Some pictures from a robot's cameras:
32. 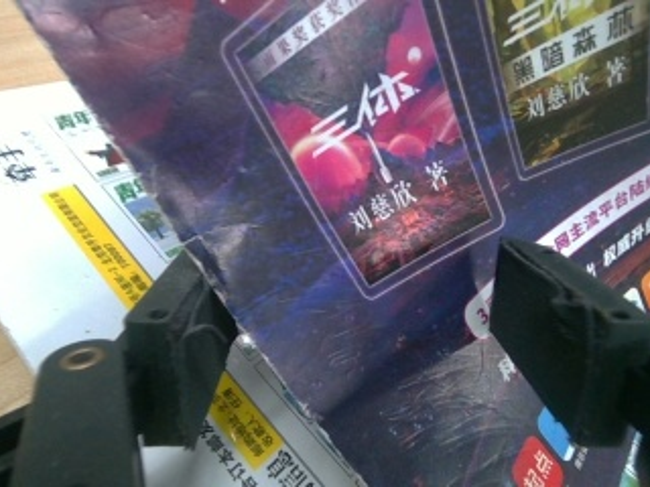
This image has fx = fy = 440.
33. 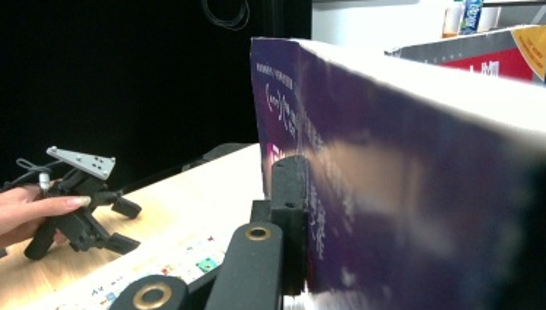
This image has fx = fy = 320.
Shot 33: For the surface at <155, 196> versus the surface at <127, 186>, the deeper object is the surface at <127, 186>.
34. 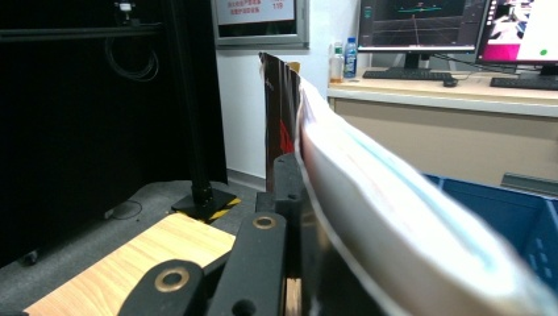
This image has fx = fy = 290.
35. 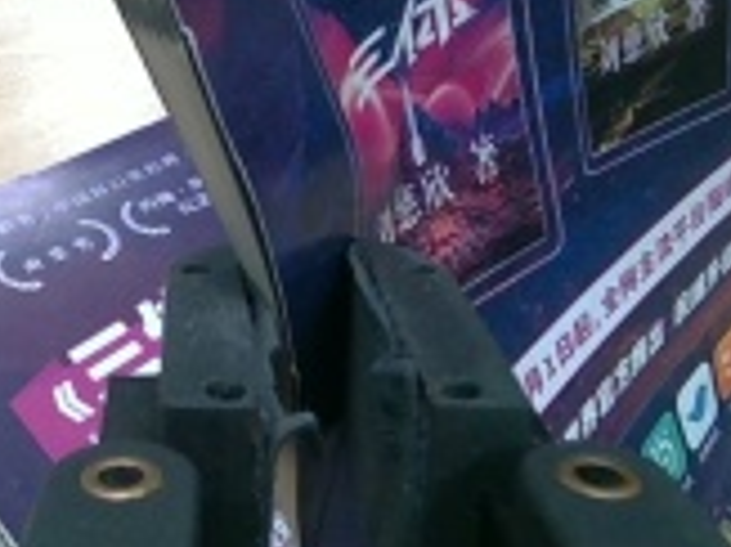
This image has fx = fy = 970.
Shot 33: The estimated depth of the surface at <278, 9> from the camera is 155 centimeters.
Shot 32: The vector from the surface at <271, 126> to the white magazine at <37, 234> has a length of 8 centimeters.
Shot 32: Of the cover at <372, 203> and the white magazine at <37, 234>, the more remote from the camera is the white magazine.
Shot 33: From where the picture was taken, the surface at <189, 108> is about 164 centimeters away.
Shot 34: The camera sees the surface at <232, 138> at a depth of 194 centimeters.
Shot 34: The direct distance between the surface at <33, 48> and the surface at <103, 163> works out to 59 centimeters.
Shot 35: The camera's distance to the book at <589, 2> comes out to 13 centimeters.
